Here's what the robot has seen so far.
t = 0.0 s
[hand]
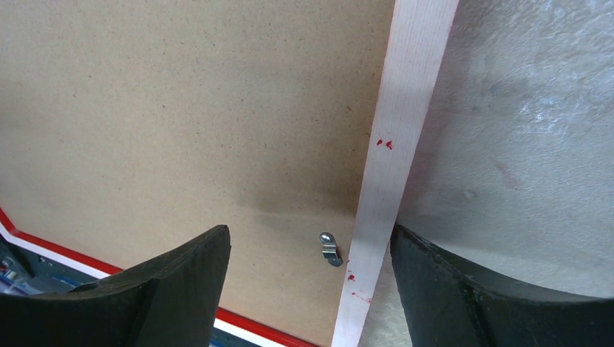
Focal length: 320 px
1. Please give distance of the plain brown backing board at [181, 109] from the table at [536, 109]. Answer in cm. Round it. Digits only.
15
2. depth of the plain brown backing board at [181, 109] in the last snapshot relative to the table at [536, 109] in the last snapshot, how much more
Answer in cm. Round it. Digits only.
5
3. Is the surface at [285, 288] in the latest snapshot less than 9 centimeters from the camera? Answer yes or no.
No.
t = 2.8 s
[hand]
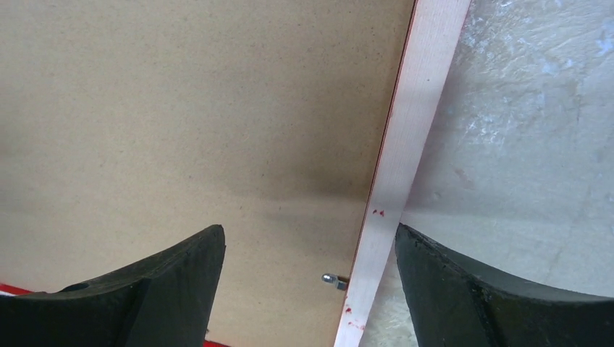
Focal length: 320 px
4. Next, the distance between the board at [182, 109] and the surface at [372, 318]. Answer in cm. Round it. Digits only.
18
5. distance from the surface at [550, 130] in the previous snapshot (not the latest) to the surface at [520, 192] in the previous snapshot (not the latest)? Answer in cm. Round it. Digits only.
3
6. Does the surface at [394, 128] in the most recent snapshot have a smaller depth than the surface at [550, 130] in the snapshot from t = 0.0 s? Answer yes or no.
No.
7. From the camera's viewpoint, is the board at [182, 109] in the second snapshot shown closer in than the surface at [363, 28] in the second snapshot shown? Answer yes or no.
No.
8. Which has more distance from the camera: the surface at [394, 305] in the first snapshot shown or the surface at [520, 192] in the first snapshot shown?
surface at [394, 305] in the first snapshot shown
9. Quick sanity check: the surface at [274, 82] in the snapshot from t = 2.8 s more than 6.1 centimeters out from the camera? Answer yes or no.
Yes.
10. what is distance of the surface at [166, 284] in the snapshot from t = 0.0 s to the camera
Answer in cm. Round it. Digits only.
8
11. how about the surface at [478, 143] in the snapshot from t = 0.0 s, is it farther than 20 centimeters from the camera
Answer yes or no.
No.
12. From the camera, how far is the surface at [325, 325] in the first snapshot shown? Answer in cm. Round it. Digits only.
22
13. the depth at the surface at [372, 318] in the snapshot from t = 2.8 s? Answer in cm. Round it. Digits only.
22
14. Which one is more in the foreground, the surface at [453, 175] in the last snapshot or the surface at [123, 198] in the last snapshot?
surface at [453, 175] in the last snapshot
